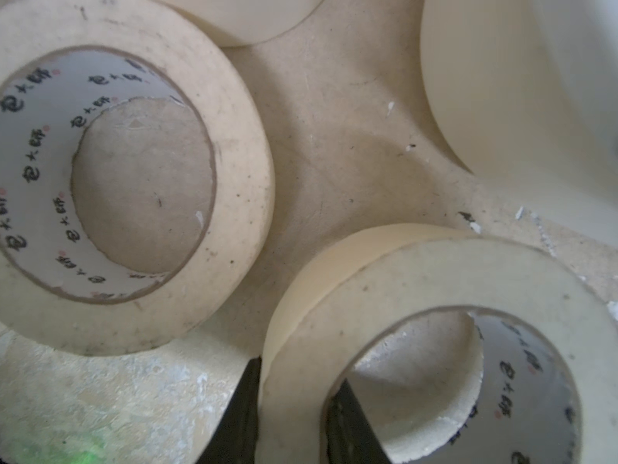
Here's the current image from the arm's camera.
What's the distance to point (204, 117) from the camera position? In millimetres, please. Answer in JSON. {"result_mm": 84}
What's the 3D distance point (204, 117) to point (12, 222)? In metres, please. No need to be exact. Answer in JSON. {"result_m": 0.08}
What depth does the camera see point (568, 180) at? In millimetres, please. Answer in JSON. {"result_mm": 73}
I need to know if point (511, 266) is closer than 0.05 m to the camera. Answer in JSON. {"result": false}
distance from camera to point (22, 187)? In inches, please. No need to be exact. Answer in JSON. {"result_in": 4}
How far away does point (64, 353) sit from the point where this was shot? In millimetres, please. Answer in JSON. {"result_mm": 123}
